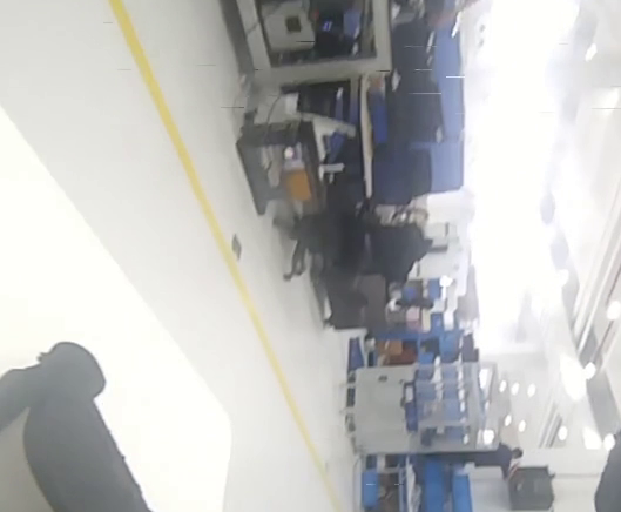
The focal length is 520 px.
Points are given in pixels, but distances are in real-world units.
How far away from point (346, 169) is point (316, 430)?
2010 millimetres

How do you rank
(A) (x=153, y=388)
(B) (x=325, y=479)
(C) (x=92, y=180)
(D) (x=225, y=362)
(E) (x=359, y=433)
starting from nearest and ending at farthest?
1. (A) (x=153, y=388)
2. (C) (x=92, y=180)
3. (D) (x=225, y=362)
4. (B) (x=325, y=479)
5. (E) (x=359, y=433)

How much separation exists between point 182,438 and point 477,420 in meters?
5.40

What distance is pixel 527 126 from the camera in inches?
245.40

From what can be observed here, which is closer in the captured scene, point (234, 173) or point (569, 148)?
point (234, 173)

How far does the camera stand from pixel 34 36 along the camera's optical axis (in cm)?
174.9

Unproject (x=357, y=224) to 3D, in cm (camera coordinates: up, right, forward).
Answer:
(17.1, 37.8, 402.2)

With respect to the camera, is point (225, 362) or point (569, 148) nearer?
point (225, 362)

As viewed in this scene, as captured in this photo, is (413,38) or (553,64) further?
(553,64)

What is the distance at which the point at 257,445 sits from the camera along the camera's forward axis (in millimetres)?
2794

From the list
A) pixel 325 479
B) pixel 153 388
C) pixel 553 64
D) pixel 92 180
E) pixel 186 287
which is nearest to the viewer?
pixel 153 388

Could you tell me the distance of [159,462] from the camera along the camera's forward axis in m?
0.65

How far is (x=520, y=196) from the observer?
6471 mm

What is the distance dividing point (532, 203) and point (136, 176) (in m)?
5.58

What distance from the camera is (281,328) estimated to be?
354.3 cm

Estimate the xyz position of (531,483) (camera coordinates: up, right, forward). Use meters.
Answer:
(-2.660, 2.601, 5.418)

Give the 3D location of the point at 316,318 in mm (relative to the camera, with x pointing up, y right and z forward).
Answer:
(-607, 77, 4654)

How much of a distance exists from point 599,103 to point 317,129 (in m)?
4.46

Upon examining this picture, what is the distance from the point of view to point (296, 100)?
339.0 cm

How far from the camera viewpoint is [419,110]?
3460 mm

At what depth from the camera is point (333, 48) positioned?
3291 millimetres

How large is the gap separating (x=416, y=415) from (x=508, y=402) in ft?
5.63

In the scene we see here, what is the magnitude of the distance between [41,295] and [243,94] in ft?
9.84
